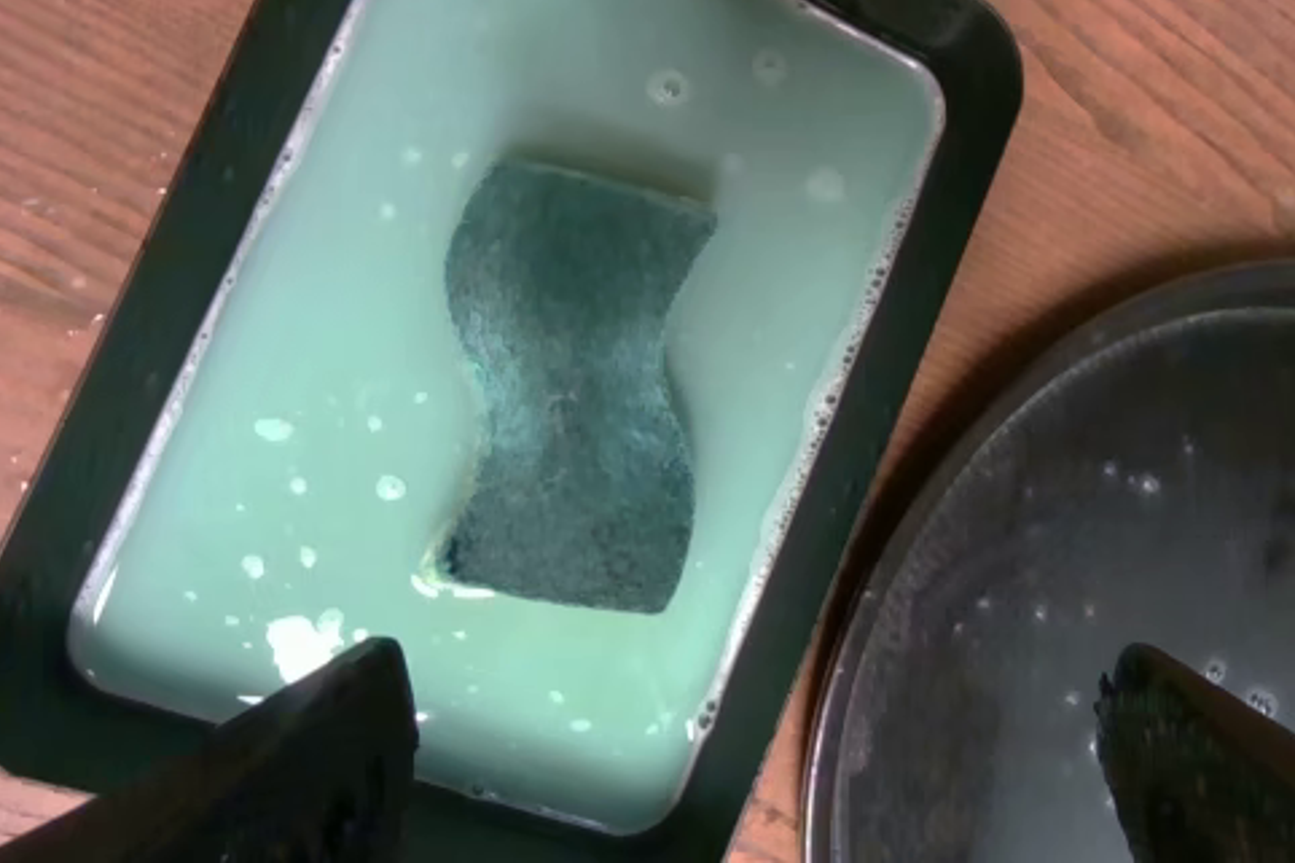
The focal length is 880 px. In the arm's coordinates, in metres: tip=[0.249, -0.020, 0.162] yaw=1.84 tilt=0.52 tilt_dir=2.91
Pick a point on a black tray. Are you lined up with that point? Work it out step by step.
Black tray: pixel (68, 737)
Where the gripper would land: (611, 503)
Error right in the image ≈ -0.129 m
Error up in the image ≈ -0.055 m
Image right, in the arm's axes = (cos(yaw), sin(yaw)) = (cos(1.84), sin(1.84)) = (-0.266, 0.964)
Image up, in the arm's axes = (-sin(yaw), cos(yaw)) = (-0.964, -0.266)
Move = error right × image right + error up × image up = -0.129 × (-0.266, 0.964) + (-0.055) × (-0.964, -0.266) = (0.087, -0.110) m
New position = tip + move = (0.249, -0.020) + (0.087, -0.110) = (0.336, -0.130) m
Length of the move = √(0.087² + (-0.110)²) = 0.140 m
Lined up (within 0.02 m)? 0.140 ≥ 0.02, so no
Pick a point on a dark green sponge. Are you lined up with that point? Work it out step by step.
Dark green sponge: pixel (576, 245)
Where the gripper would land: (611, 503)
Error right in the image ≈ -0.009 m
Error up in the image ≈ 0.068 m
Image right, in the arm's axes = (cos(yaw), sin(yaw)) = (cos(1.84), sin(1.84)) = (-0.266, 0.964)
Image up, in the arm's axes = (-sin(yaw), cos(yaw)) = (-0.964, -0.266)
Move = error right × image right + error up × image up = -0.009 × (-0.266, 0.964) + 0.068 × (-0.964, -0.266) = (-0.063, -0.027) m
New position = tip + move = (0.249, -0.020) + (-0.063, -0.027) = (0.186, -0.047) m
Length of the move = √((-0.063)² + (-0.027)²) = 0.069 m
Lined up (within 0.02 m)? 0.069 ≥ 0.02, so no
